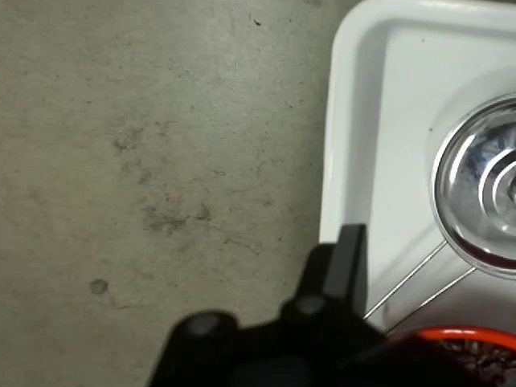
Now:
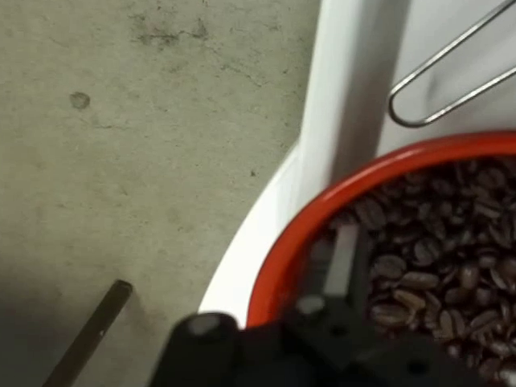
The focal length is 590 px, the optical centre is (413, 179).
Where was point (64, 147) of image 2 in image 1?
[84, 330]
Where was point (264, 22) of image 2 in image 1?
[259, 200]
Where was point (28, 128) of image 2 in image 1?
[51, 317]
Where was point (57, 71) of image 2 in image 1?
[78, 264]
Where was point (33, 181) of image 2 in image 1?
[55, 365]
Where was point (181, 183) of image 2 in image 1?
hidden
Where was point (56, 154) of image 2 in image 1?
[77, 338]
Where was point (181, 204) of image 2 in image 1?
hidden
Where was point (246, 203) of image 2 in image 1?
hidden
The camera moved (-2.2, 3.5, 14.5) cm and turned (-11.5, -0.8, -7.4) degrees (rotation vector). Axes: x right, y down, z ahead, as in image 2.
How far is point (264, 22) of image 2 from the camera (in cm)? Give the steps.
In image 1: (259, 200)
Lens distortion: small
Corrected for the turn = (259, 200) rotated by (11.5, 0.8, 7.4) degrees = (272, 61)
Parallax in y = 61 − 22 = 39 px
Pixels from centre = 61 − 179 = -118 px
Depth = (focal length × move down − pixels from centre × move ahead) ÷ parallax = (590 × 3.5 − (-118) × 14.5) ÷ 39 = (2065 − (-1711)) ÷ 39 = 3776 ÷ 39 = 96.8 cm
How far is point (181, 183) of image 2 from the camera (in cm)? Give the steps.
In image 1: hidden, so can't triangulate
Depth by eye ≈ 111.7 cm
